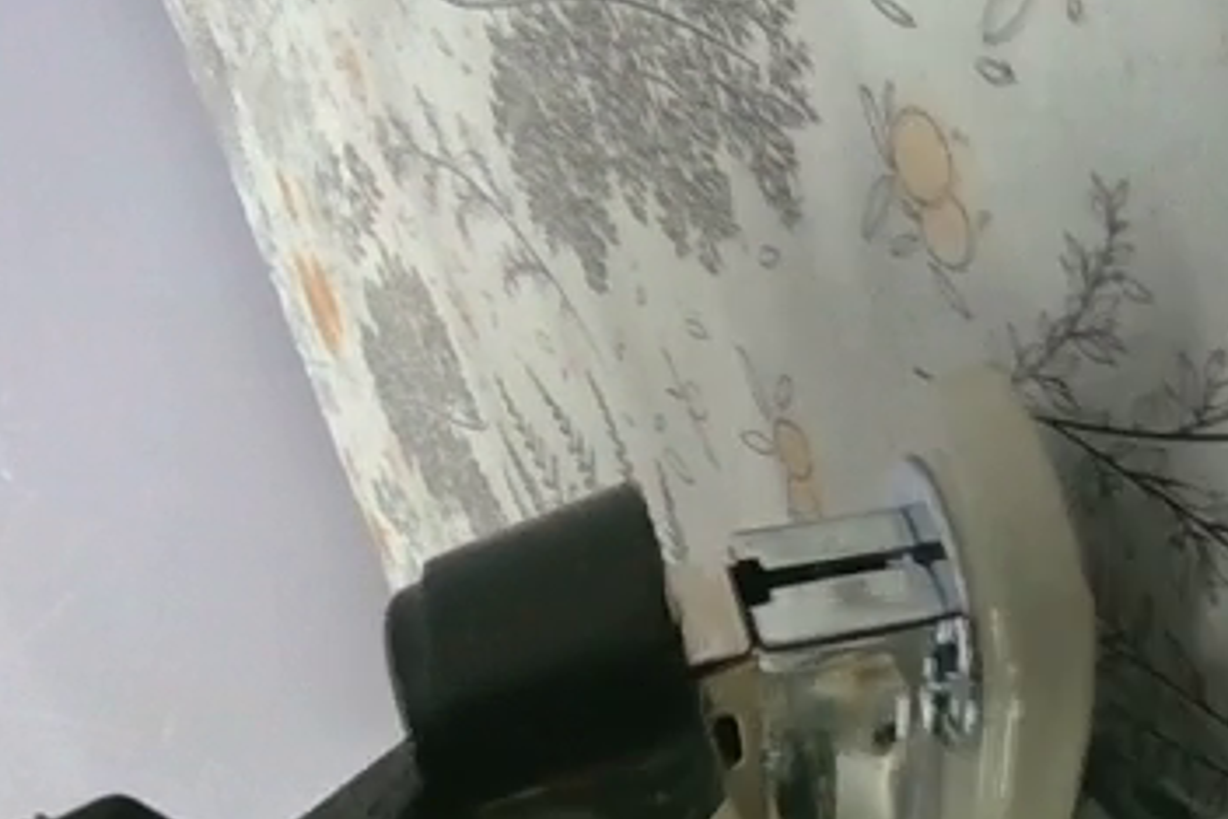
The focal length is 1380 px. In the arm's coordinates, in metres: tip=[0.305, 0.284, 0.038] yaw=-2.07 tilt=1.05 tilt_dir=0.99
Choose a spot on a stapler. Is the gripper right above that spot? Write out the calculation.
Stapler: at (988, 750)
Spot straight below the gripper: (1003, 650)
Error right in the picture ~ 0.025 m
Error up in the picture ~ 0.024 m (measured in the arm's xy plane; from this camera angle, the point appears below the landing spot)
Picture right, in the arm's axes = (cos(yaw), sin(yaw)) = (cos(-2.07), sin(-2.07)) = (-0.479, -0.878)
Picture up, in the arm's axes = (-sin(yaw), cos(yaw)) = (0.878, -0.479)
Move = error right * picture right + error up * picture up = 0.025 * (-0.479, -0.878) + 0.024 * (0.878, -0.479) = (0.009, -0.033) m
Target = tip + move = (0.305, 0.284) + (0.009, -0.033) = (0.314, 0.251) m
Length of the move = sqrt(0.009**2 + (-0.033)**2) = 0.034 m
Lined up (within 0.02 m)? 0.034 >= 0.02, so no
